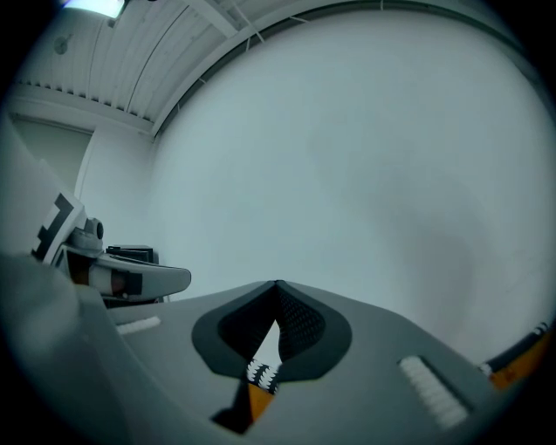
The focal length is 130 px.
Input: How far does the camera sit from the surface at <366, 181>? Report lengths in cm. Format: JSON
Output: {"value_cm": 26.1}
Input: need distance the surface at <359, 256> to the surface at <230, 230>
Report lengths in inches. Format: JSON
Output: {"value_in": 15.5}
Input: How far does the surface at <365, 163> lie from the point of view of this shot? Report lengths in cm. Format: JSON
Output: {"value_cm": 26.1}
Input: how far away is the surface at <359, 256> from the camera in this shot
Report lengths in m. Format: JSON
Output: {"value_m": 0.262}
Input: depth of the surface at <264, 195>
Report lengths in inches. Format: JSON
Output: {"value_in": 15.3}
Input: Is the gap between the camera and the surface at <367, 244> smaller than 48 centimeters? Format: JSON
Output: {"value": true}
